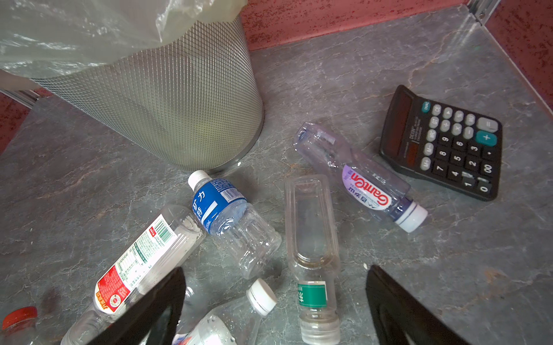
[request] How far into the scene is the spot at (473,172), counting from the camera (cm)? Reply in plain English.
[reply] I'd say 24.3 centimeters.
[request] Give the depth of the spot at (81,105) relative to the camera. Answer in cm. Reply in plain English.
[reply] I'd say 19.3 centimeters.
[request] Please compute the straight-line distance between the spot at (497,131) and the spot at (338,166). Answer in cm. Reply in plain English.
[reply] 22.1 centimeters or so.
